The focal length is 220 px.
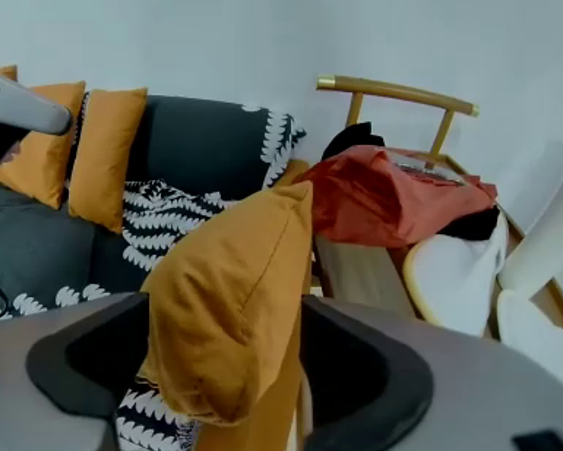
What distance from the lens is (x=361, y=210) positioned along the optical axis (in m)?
0.284

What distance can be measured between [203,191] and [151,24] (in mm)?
471

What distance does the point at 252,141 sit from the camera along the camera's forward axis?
0.498 m

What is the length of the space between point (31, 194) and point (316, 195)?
78.8cm

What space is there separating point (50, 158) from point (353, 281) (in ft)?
2.742

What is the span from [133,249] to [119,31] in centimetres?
59.2

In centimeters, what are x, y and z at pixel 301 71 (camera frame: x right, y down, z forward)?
(6.3, -34.5, 43.7)

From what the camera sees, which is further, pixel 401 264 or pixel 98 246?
pixel 98 246

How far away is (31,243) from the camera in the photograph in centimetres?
34.0

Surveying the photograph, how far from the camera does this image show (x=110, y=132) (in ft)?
1.231

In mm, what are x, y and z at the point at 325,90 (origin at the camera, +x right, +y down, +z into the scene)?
(83, -222, 335)

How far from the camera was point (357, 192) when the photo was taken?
290 millimetres

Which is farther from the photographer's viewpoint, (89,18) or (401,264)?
(89,18)

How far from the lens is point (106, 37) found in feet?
1.123

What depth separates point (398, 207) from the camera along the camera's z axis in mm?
222

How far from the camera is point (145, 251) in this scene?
44.4 cm

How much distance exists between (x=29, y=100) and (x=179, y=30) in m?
0.483

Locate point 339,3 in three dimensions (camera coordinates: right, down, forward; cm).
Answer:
(15.3, -44.1, 33.0)

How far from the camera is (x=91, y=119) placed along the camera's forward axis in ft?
1.232

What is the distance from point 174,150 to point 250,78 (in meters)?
0.270

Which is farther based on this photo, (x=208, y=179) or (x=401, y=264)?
(x=208, y=179)
